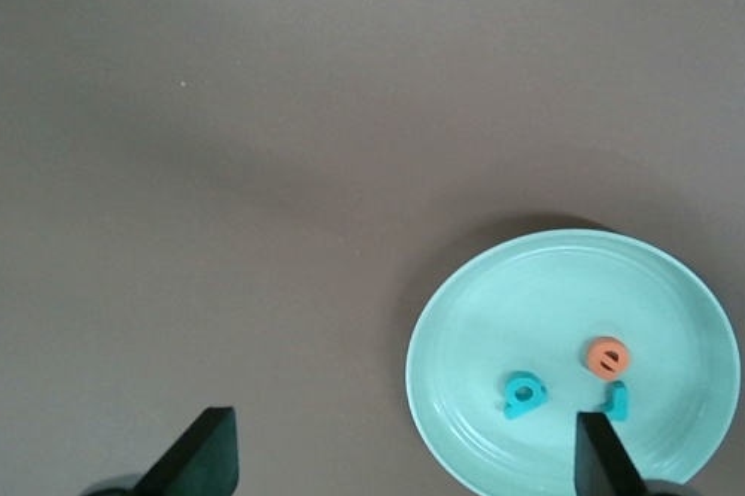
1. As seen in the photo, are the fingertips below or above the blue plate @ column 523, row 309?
Below.
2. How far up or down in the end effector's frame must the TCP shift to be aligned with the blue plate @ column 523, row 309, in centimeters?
Down: 2.2 cm.
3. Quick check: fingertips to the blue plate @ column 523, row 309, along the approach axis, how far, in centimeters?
Around 19.1 cm.
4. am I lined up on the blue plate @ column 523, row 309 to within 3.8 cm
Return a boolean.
False
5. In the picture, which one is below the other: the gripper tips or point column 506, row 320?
The gripper tips.
